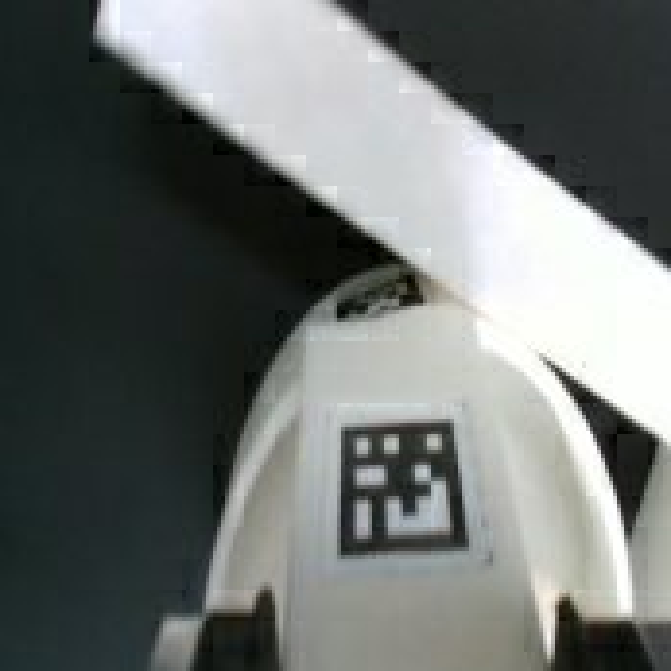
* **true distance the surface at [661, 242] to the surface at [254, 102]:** 11.1 centimeters
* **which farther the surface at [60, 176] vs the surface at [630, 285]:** the surface at [60, 176]
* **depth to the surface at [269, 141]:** 12.1 centimeters
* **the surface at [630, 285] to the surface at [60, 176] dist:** 13.2 centimeters
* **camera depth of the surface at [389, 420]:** 10.1 centimeters
